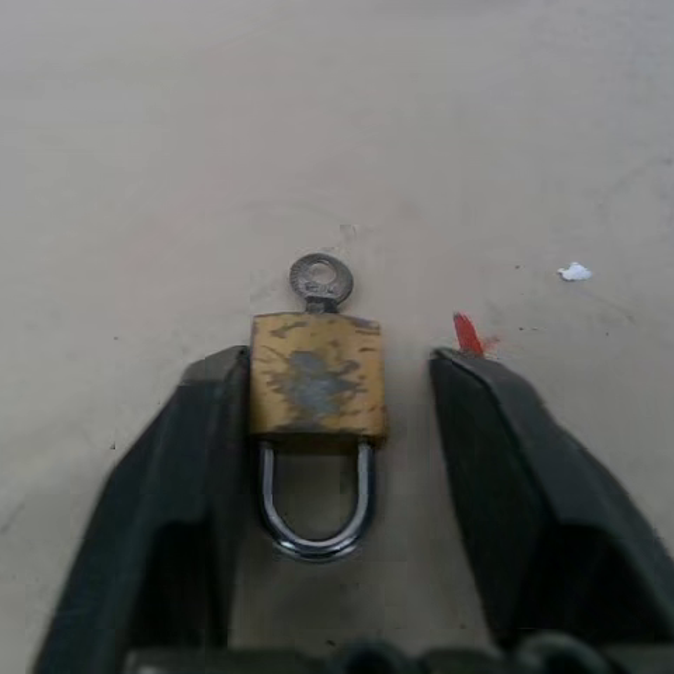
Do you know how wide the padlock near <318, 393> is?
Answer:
About 2.4cm.
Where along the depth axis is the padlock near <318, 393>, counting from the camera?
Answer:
About 9.8cm.
